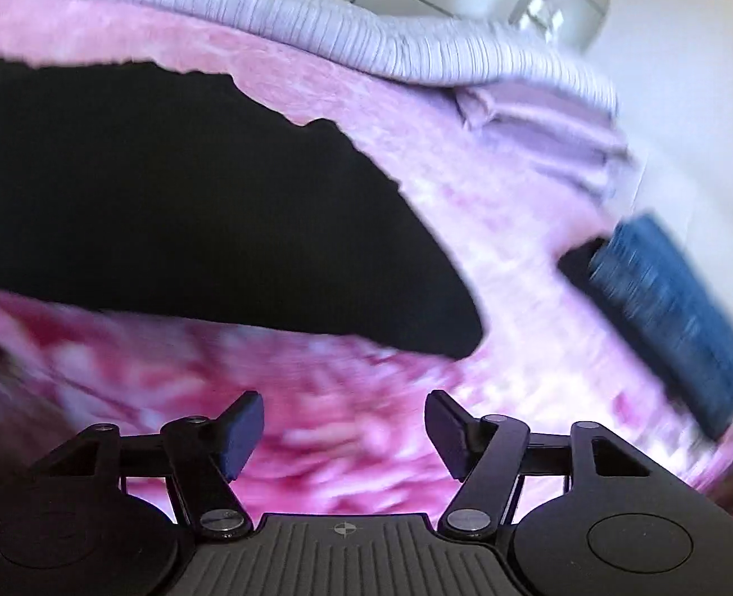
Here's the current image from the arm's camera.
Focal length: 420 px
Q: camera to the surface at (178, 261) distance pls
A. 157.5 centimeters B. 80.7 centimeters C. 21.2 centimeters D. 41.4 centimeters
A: C.
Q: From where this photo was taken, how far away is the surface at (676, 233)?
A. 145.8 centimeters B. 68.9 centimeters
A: B.
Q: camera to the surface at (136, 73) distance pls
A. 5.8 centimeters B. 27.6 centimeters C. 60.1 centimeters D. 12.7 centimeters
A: B.
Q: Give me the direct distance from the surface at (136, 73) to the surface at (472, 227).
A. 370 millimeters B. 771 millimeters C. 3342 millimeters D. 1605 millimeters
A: A.
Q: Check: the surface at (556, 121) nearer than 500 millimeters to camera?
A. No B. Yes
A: A.
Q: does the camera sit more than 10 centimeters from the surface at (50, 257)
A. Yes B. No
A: A.
